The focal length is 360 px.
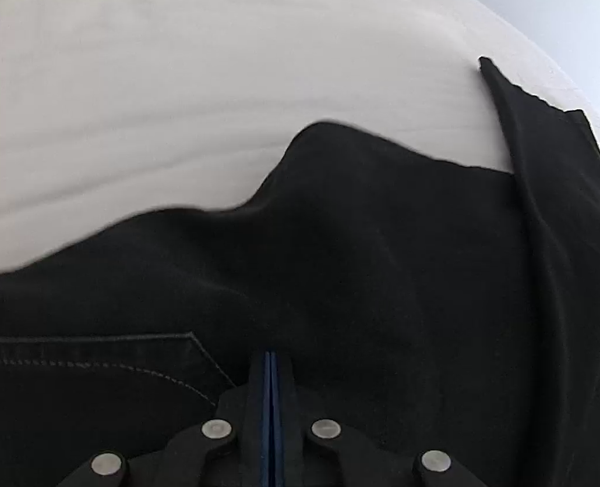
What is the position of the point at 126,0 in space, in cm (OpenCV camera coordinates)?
(-19.1, -28.7, 30.6)

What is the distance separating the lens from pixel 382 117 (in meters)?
0.261

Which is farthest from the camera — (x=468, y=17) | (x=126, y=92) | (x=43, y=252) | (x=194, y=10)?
(x=468, y=17)

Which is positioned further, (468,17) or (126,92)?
(468,17)

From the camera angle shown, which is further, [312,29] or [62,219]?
[312,29]

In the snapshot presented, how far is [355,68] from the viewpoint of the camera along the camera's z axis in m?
0.291

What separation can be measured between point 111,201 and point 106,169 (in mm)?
25

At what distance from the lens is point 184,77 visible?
24.1cm

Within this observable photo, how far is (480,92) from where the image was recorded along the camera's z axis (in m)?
0.336

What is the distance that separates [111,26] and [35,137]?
168 millimetres

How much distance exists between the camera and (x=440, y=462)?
6.8 centimetres

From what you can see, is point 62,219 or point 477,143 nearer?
point 62,219

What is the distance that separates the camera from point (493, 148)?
28.2 cm

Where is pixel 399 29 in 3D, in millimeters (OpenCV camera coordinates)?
(128, -264, 373)

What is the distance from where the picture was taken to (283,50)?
0.285 meters

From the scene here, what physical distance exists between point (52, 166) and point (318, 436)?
209 mm

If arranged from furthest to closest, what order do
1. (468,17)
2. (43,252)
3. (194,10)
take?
1. (468,17)
2. (194,10)
3. (43,252)

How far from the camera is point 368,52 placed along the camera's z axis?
1.040 ft

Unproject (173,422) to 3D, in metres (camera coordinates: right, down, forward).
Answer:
(-0.045, 0.065, 0.113)

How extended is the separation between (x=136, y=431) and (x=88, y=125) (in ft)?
0.634

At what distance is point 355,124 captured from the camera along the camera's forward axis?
0.249 meters

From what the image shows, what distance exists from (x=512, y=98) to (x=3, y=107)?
496 mm

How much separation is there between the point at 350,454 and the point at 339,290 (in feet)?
0.288
